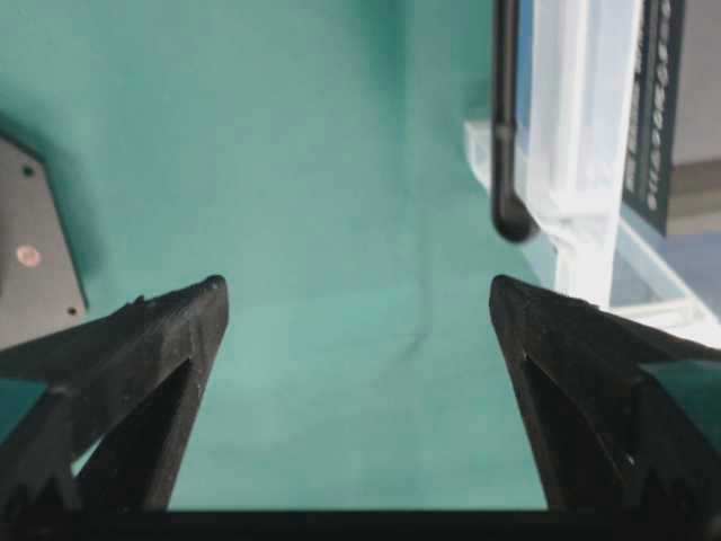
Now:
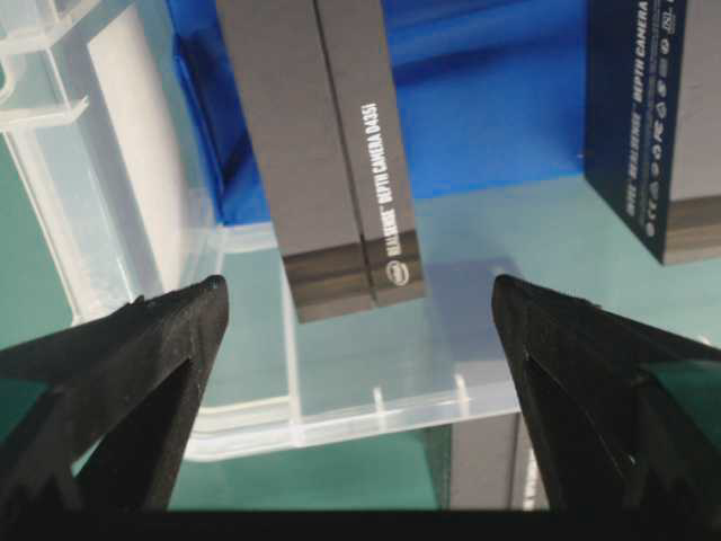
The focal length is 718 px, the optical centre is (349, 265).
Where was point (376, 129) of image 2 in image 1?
out of view
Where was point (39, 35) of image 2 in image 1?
out of view
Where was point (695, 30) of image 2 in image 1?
out of view
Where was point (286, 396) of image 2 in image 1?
[688, 303]
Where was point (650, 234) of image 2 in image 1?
out of view
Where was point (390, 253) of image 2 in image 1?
out of view
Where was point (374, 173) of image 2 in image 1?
out of view
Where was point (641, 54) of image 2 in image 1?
out of view
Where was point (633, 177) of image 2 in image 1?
out of view
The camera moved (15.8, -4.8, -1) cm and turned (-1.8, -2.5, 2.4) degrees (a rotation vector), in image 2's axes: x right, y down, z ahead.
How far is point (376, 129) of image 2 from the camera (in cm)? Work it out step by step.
Match in image 1: out of view, so can't triangulate
Depth by eye ≈ 25.4 cm
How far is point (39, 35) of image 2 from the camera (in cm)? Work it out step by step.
Match in image 1: out of view, so can't triangulate
Depth by eye ≈ 18.4 cm
